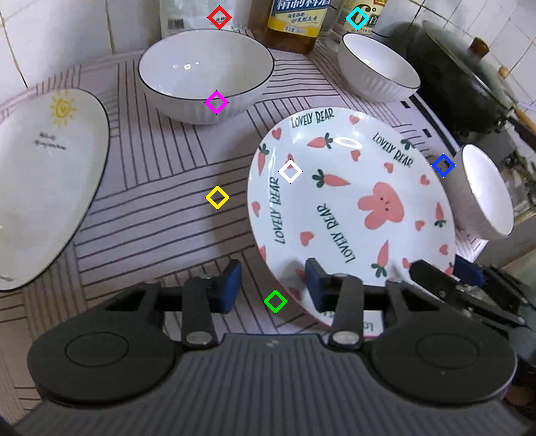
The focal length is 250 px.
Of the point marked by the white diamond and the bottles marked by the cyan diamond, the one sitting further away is the bottles marked by the cyan diamond.
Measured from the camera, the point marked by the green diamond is 6in away.
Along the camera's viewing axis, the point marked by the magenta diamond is 6in out.
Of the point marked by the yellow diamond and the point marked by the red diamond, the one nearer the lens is the point marked by the yellow diamond.
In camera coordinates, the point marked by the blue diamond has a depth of 11in.
